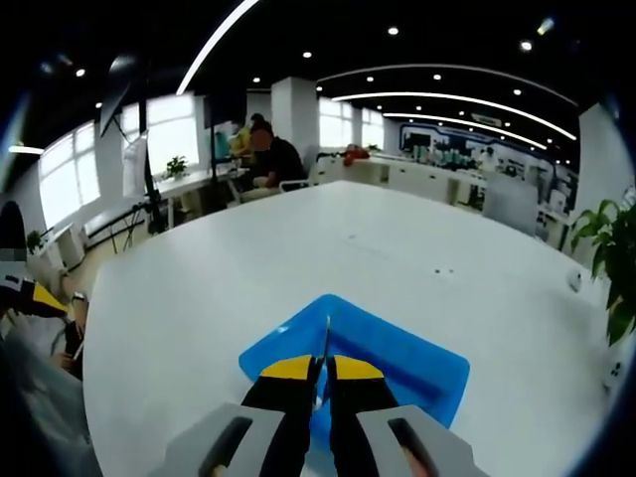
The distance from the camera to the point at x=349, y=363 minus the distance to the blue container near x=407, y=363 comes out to -3 inches.
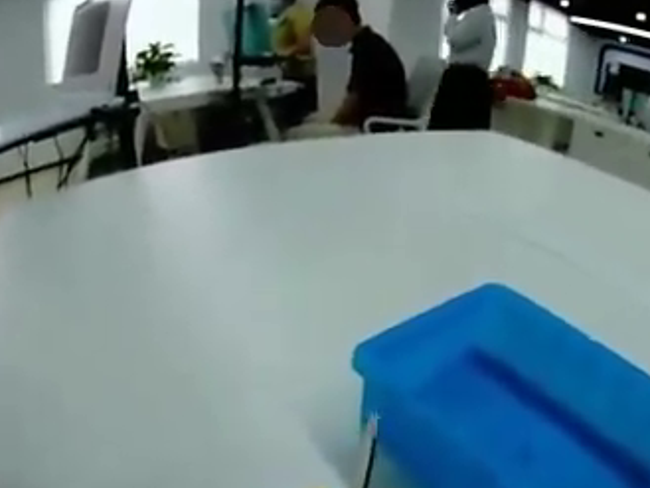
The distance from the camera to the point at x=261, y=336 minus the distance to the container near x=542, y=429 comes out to 3 inches.
